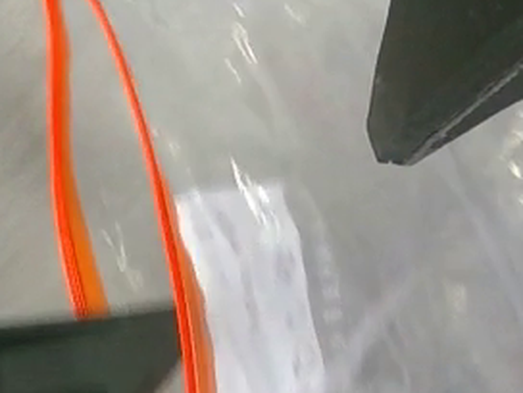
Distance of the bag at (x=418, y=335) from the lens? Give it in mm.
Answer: 428
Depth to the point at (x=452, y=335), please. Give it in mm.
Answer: 424
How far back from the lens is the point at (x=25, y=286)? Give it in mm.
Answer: 481
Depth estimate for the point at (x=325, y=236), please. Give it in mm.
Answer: 432
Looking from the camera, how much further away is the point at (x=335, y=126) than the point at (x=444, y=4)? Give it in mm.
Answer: 311
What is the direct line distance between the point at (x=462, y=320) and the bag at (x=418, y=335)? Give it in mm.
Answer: 25
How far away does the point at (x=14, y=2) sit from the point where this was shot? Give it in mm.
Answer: 458
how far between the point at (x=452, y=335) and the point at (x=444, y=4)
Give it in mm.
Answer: 336
